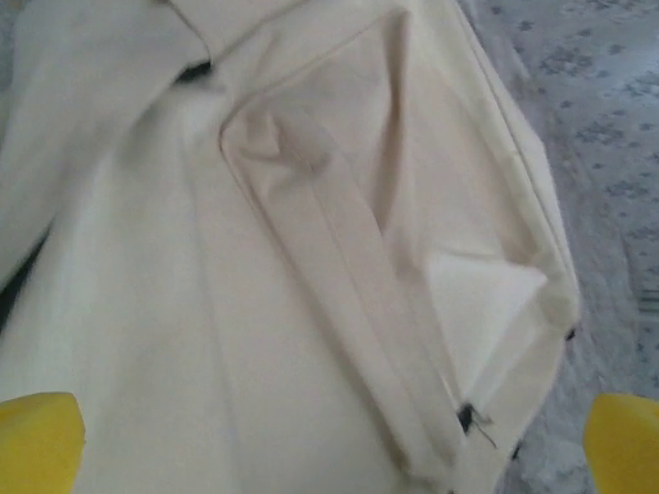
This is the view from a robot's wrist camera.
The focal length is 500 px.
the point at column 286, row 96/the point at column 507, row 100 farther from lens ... the point at column 507, row 100
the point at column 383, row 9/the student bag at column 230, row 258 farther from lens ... the point at column 383, row 9
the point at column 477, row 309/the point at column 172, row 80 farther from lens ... the point at column 477, row 309
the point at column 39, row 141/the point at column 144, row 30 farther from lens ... the point at column 144, row 30
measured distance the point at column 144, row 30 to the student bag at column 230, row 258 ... 0.099 metres
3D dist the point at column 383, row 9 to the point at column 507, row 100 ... 0.105 metres
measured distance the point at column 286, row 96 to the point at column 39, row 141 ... 0.117 metres
